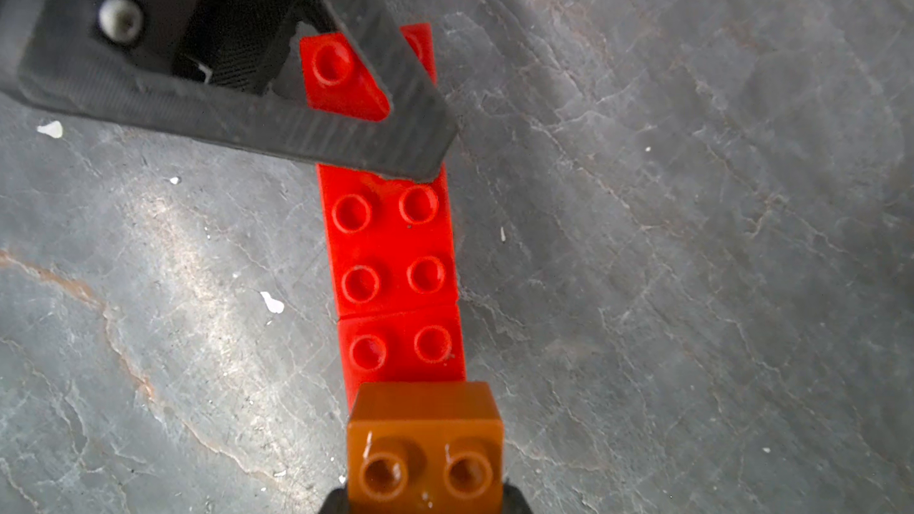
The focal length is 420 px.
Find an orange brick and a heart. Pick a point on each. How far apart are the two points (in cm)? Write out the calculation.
Orange brick: pixel (424, 435), depth ≈ 8.4 cm
Heart: pixel (393, 260), depth ≈ 10.3 cm
Offset in the image plane ≈ 3.4 cm
Depth offset = 10.3 − 8.4 = 1.9 cm
Straight-line distance = √(offset in the image plane² + depth offset²) = √(3.4² + 1.9²) = 3.9 cm
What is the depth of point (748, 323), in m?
0.187
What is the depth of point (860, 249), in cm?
18.6
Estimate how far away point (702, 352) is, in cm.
18.7
